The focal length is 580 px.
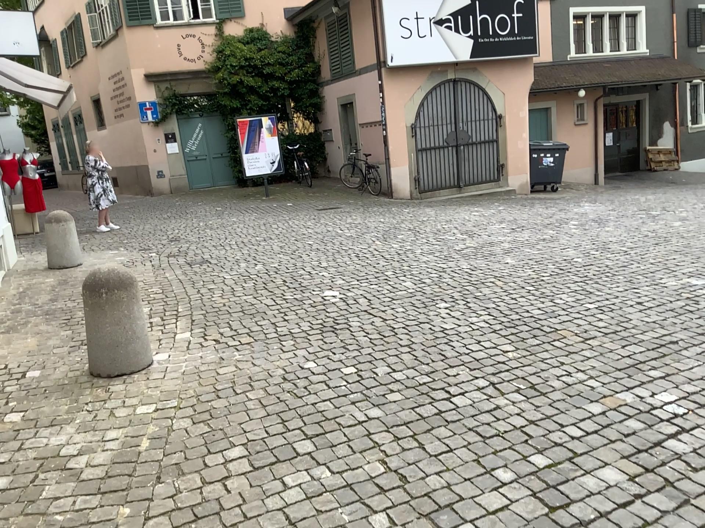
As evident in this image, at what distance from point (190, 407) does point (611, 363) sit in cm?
247

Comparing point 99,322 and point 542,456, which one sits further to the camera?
point 99,322

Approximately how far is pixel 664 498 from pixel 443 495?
33.4 inches

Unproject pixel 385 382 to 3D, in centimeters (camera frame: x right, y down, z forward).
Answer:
(23, 69, 339)

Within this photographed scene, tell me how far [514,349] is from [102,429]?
248 centimetres

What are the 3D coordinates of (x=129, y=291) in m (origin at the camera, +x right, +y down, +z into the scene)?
(-1.39, 0.17, 3.75)

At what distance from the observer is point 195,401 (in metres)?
3.25

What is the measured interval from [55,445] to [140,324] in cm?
105

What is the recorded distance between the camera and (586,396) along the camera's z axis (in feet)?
10.2

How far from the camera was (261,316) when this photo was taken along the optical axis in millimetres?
4684

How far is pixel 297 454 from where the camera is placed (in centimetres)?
269

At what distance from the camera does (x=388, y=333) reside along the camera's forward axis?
418 cm

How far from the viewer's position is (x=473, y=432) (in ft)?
9.20

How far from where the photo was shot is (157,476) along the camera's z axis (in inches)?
101

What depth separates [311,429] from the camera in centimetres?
290

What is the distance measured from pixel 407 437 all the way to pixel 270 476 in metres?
0.68

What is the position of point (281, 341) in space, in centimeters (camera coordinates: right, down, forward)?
(-46, 54, 413)

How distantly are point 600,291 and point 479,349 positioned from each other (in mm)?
1740

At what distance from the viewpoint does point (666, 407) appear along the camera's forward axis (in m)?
2.95
